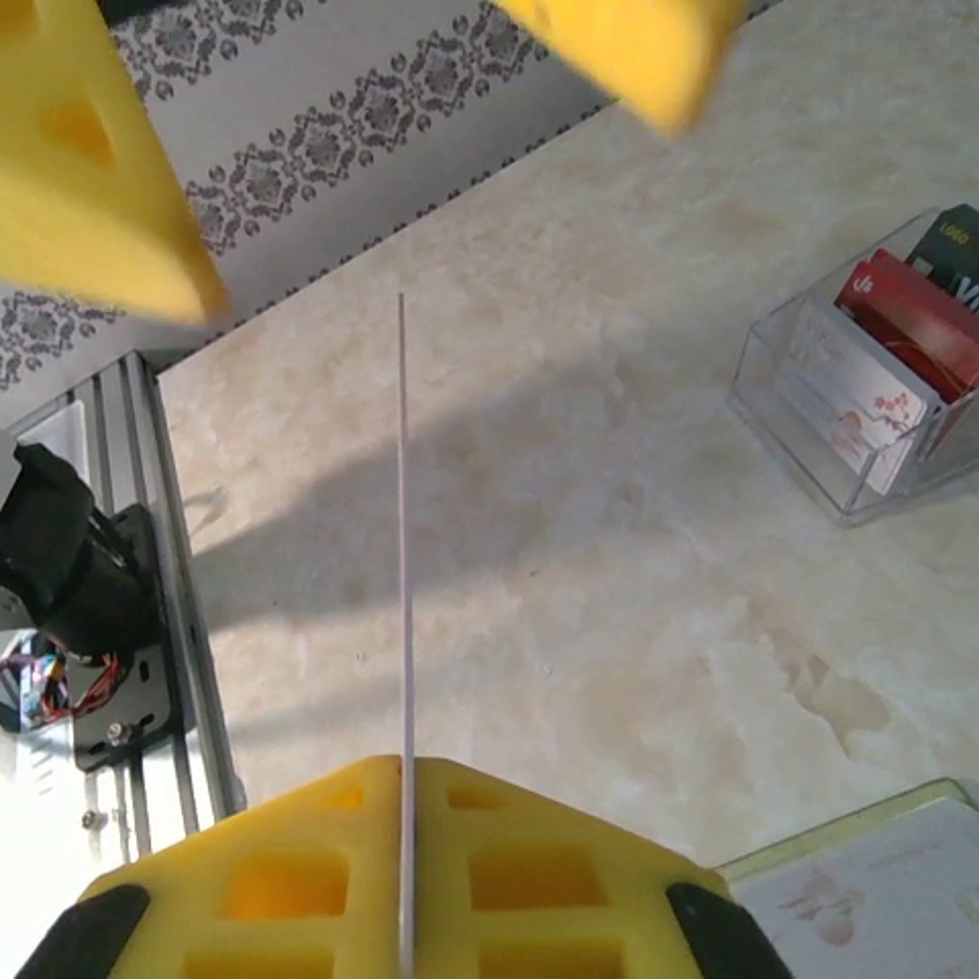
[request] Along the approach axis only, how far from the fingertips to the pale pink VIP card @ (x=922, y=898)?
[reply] About 12.0cm.
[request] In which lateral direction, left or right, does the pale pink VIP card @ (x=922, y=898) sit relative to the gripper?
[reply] It's right for the pale pink VIP card @ (x=922, y=898).
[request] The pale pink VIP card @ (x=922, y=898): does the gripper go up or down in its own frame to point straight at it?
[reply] For pointing at the pale pink VIP card @ (x=922, y=898), the required vertical shift in the end effector's frame is down.
